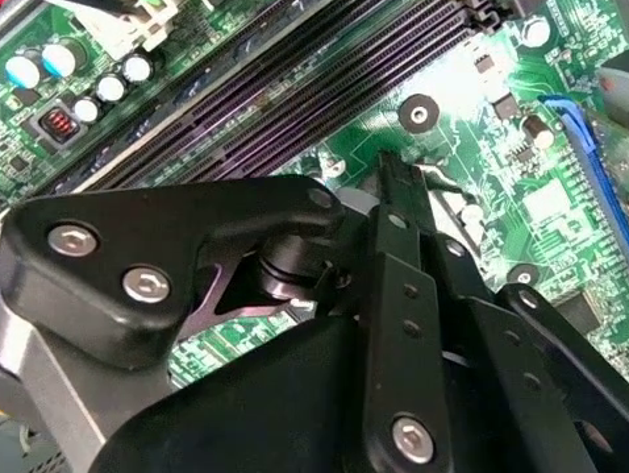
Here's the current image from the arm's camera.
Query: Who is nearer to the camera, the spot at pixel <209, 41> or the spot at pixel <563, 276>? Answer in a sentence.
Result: The spot at pixel <209, 41> and the spot at pixel <563, 276> differ in depth, and the closer of them is the spot at pixel <209, 41>.
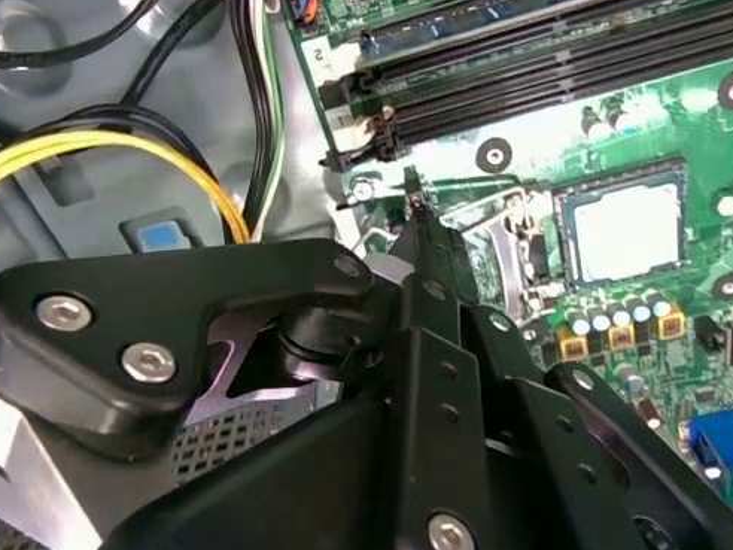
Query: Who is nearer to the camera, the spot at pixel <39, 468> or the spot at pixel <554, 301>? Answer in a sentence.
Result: The spot at pixel <39, 468> and the spot at pixel <554, 301> differ in depth, and the closer of them is the spot at pixel <39, 468>.
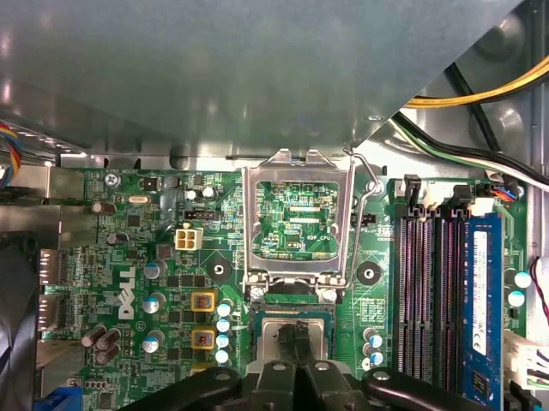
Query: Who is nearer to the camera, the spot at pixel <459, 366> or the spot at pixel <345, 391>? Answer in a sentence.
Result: The spot at pixel <459, 366> and the spot at pixel <345, 391> differ in depth, and the closer of them is the spot at pixel <345, 391>.
